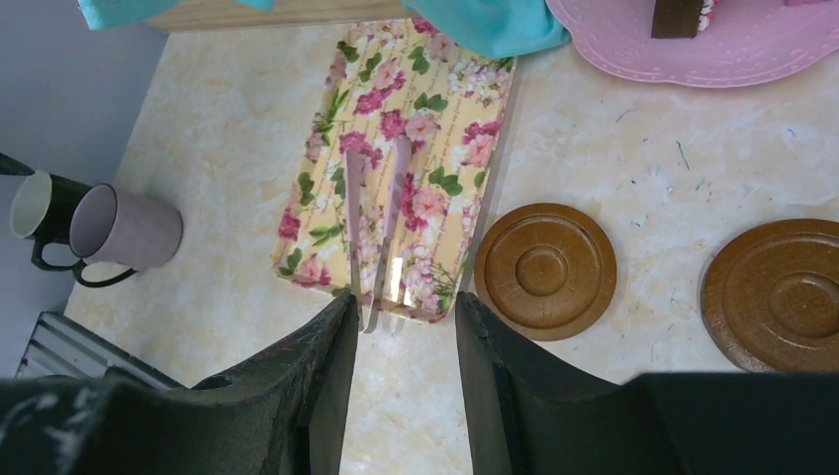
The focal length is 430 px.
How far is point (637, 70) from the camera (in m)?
0.332
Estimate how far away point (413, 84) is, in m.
0.437
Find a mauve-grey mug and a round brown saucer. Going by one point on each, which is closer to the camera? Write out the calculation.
Mauve-grey mug: at (127, 227), depth ≈ 47.7 cm
Round brown saucer: at (546, 266), depth ≈ 33.8 cm
Comparison: 33.8 < 47.7
Closer: round brown saucer
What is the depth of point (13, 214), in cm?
51.9
